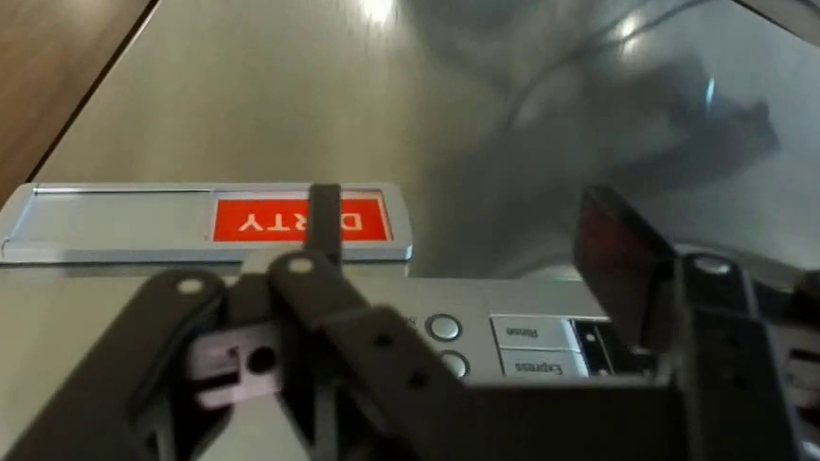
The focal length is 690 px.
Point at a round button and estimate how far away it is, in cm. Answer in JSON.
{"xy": [441, 324], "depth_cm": 24.8}
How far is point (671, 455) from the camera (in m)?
0.08
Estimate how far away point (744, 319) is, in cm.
10.0
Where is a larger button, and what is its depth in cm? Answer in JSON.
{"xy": [521, 331], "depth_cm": 24.7}
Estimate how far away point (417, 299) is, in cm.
25.8
